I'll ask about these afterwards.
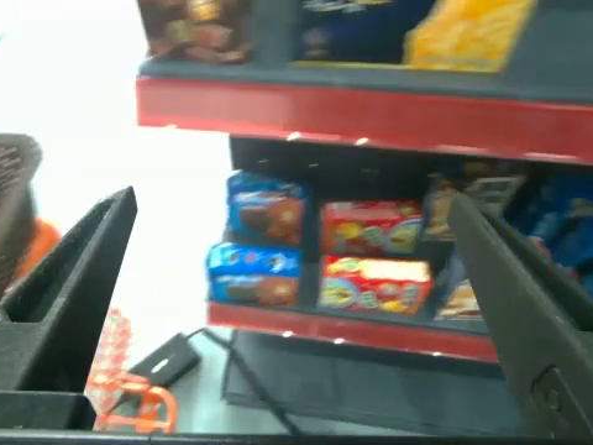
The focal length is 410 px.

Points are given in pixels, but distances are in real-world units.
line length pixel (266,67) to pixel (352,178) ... 31.8 centimeters.
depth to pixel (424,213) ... 53.5 centimeters.
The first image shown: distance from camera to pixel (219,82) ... 25.1 centimeters.
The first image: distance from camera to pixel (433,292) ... 56.2 centimeters.
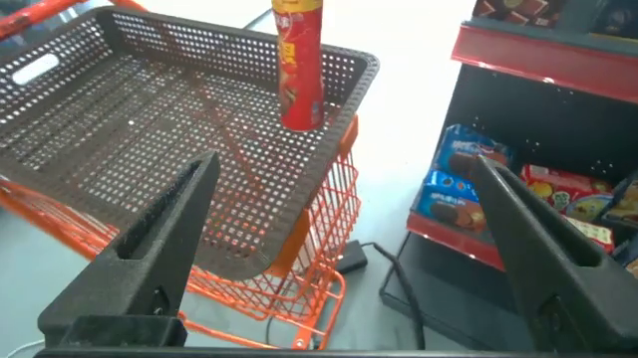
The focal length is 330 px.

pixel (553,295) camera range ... 8.1 centimeters.
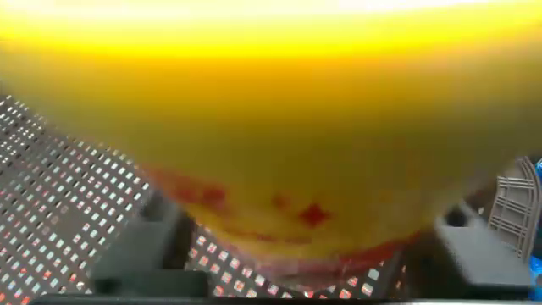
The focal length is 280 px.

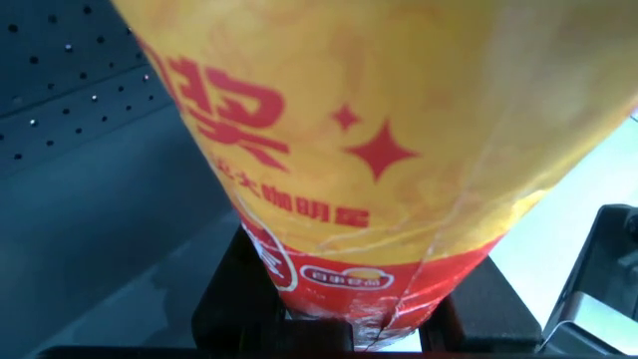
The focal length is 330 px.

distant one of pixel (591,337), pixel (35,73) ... Pixel (591,337).
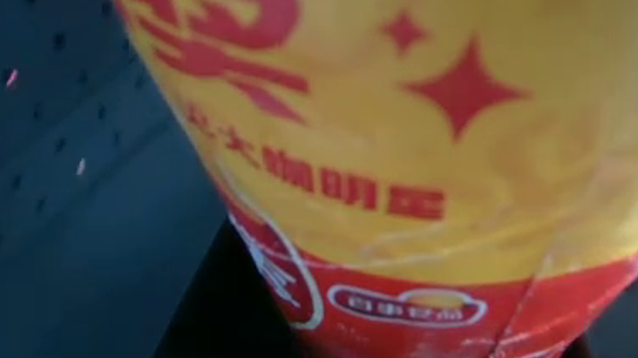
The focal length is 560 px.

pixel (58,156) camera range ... 28.0 centimeters.
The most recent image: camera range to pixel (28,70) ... 24.1 centimeters.
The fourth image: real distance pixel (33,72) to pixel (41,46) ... 2.2 centimeters.
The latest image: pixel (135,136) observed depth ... 31.6 centimeters.
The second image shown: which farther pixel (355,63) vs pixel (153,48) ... Pixel (153,48).
